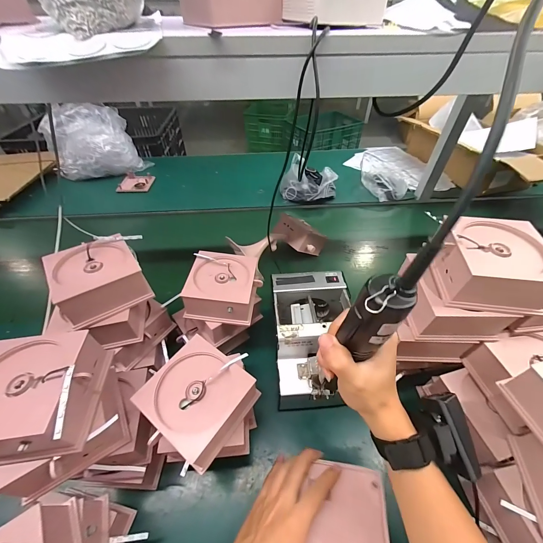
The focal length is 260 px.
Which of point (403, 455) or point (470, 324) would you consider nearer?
point (403, 455)

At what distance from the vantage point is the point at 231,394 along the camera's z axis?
304mm

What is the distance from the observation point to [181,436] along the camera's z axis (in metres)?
0.282

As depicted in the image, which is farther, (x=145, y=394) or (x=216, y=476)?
(x=216, y=476)

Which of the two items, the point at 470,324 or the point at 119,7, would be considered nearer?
the point at 119,7

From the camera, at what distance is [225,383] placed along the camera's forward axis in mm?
314

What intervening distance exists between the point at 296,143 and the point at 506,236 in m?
2.265

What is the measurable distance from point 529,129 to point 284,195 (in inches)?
34.49

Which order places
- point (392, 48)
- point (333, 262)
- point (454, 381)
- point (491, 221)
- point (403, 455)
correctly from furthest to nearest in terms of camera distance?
point (333, 262), point (454, 381), point (491, 221), point (392, 48), point (403, 455)

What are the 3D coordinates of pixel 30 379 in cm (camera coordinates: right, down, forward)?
(-24.3, 10.9, 26.6)

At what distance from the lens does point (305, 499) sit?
1.012 feet

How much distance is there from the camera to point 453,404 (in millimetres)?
266

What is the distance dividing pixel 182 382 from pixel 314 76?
378mm

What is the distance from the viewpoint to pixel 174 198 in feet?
3.249

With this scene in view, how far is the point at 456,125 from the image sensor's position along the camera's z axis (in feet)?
2.377

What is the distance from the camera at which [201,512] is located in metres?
0.360

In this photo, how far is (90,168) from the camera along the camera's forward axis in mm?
945

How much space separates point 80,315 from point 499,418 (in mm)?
550

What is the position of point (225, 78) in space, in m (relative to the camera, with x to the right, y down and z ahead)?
(-0.058, -0.243, 0.333)

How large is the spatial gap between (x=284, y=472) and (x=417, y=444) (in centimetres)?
17.6

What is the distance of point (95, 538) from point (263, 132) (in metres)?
2.645

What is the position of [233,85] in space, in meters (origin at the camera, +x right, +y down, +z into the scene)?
(-0.049, -0.243, 0.345)

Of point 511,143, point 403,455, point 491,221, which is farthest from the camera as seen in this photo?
point 511,143
